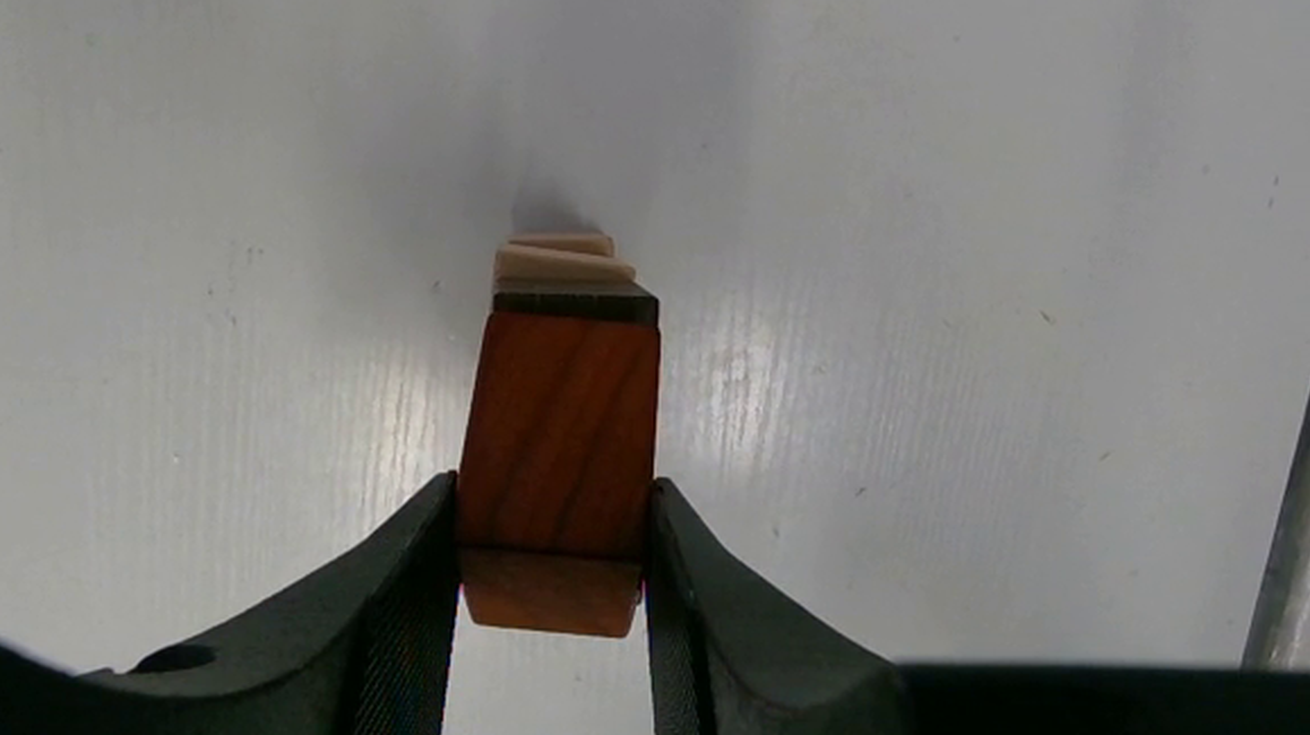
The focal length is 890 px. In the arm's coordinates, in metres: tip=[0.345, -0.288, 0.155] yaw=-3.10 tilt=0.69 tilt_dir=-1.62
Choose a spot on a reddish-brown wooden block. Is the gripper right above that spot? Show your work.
Reddish-brown wooden block: pixel (559, 437)
Spot straight below the gripper: (552, 490)
Gap right in the image ≈ 0.001 m
Gap up in the image ≈ 0.011 m
Image right, in the arm's axes = (cos(yaw), sin(yaw)) = (cos(-3.10), sin(-3.10)) = (-0.999, -0.042)
Image up, in the arm's axes = (-sin(yaw), cos(yaw)) = (0.042, -0.999)
Move = gap right × image right + gap up × image up = 0.001 × (-0.999, -0.042) + 0.011 × (0.042, -0.999) = (-0.001, -0.011) m
New position = tip + move = (0.345, -0.288) + (-0.001, -0.011) = (0.344, -0.299) m
Distance to move = √((-0.001)² + (-0.011)²) = 0.011 m
Lined up (within 0.02 m)? 0.011 < 0.02, so yes
